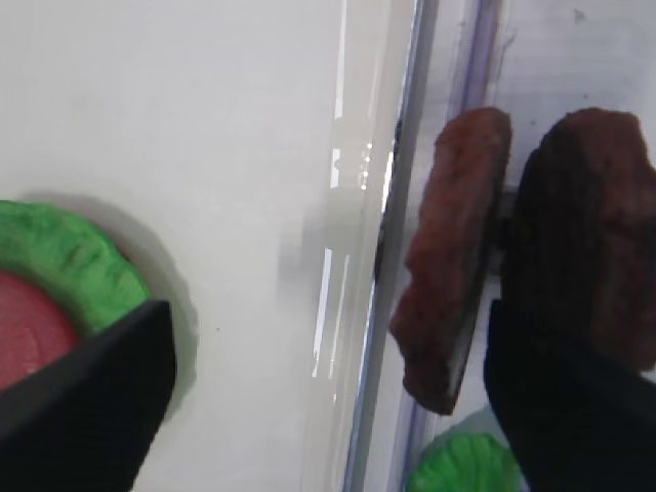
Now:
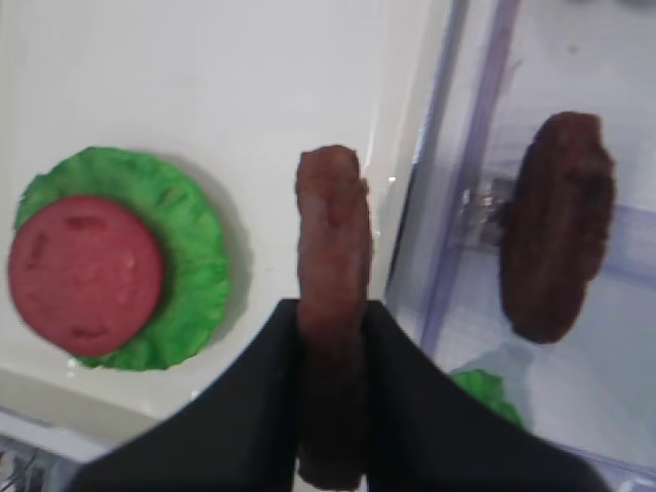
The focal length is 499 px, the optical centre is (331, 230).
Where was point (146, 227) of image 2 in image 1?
[51, 298]
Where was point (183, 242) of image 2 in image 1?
[103, 311]
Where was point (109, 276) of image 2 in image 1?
[12, 365]
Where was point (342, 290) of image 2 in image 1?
moved
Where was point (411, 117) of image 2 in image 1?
[377, 122]
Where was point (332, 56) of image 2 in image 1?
[268, 53]
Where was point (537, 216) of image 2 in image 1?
[559, 264]
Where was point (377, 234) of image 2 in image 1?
[350, 273]
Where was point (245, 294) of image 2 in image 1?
[194, 361]
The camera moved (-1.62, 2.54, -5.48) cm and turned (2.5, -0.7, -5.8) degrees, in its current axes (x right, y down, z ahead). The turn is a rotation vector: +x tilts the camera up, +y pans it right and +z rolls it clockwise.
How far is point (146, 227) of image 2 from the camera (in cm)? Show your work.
Match in image 1: (51, 298)
Lens distortion: small
Corrected for the turn = (51, 298) rotated by (-2.5, 0.7, 5.8) degrees = (51, 291)
Shift in x = 51 − 146 = -95 px
Pixels from centre = 51 − 331 = -280 px
Depth = (focal length × move right − pixels from centre × move ahead) / shift = (499 × (-1.62) − (-280) × (-5.48)) / (-95) = (-808.38 − 1534.4) / (-95) = -2342.78 / (-95) = 24.7 cm
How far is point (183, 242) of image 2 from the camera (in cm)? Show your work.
Match in image 1: (103, 311)
Lens distortion: small
Corrected for the turn = (103, 311) rotated by (-2.5, 0.7, 5.8) degrees = (101, 310)
Shift in x = 101 − 183 = -82 px
Pixels from centre = 101 − 331 = -230 px
Depth = (focal length × move right − pixels from centre × move ahead) / shift = (499 × (-1.62) − (-230) × (-5.48)) / (-82) = (-808.38 − 1260.4) / (-82) = -2068.78 / (-82) = 25.2 cm
